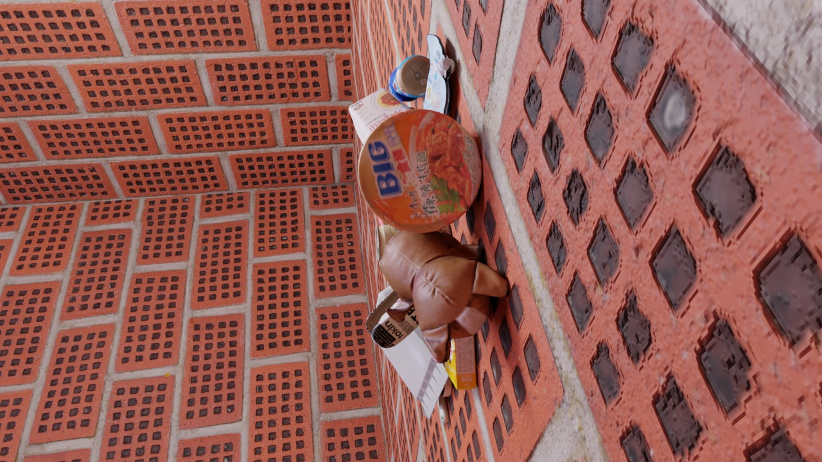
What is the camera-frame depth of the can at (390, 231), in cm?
93.8
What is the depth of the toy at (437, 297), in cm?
72.6
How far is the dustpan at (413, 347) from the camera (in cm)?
112.6
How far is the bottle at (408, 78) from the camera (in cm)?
102.0
